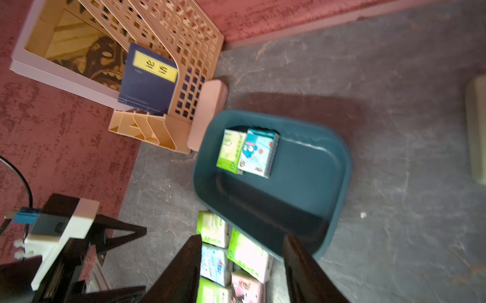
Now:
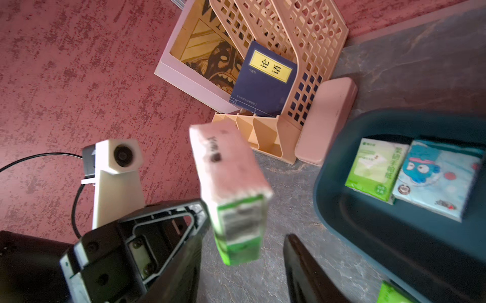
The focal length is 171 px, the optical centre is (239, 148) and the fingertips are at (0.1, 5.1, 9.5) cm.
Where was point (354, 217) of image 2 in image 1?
[225, 188]
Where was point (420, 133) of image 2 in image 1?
[253, 124]
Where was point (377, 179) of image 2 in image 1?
[231, 159]
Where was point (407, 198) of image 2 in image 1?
[243, 169]
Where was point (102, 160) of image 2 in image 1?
out of view
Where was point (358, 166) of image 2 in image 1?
[222, 151]
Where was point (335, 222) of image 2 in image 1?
[208, 195]
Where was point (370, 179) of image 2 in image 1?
[227, 159]
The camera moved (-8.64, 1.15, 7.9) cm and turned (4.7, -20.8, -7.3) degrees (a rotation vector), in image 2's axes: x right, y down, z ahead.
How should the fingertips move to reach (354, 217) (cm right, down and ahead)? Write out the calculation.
Match in image 1: (225, 188)
Lens distortion: small
Without the rotation = (225, 188) rotated by (-4.7, 20.8, 7.3) degrees = (282, 207)
Shift in x = 282 - 354 = -72 px
Pixels from centre = 282 - 239 = 43 px
Depth = (focal length * move right - pixels from centre * move ahead) / shift = (171 * (-8.64) - 43 * 7.9) / (-72) = (-1477.44 - 339.7) / (-72) = -1817.14 / (-72) = 25.2 cm
Right of the camera: about 16.9 cm
Down from the camera: about 9.7 cm
From the fingertips = (right, down, depth) - fingertips = (16.9, 9.7, 25.2) - (0.1, 5.1, 9.5) = (16.8, 4.6, 15.7) cm
Is that point where the fingertips would close? no
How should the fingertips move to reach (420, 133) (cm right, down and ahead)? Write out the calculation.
Match in image 1: (253, 124)
Lens distortion: small
Without the rotation = (253, 124) rotated by (-4.7, 20.8, 7.3) degrees = (322, 143)
Shift in x = 322 - 420 = -98 px
Pixels from centre = 322 - 239 = 83 px
Depth = (focal length * move right - pixels from centre * move ahead) / shift = (171 * (-8.64) - 83 * 7.9) / (-98) = (-1477.44 - 655.7) / (-98) = -2133.14 / (-98) = 21.8 cm
Right of the camera: about 23.3 cm
Down from the camera: about -1.7 cm
From the fingertips = (right, down, depth) - fingertips = (23.3, -1.7, 21.8) - (0.1, 5.1, 9.5) = (23.2, -6.8, 12.3) cm
Is that point where the fingertips would close? no
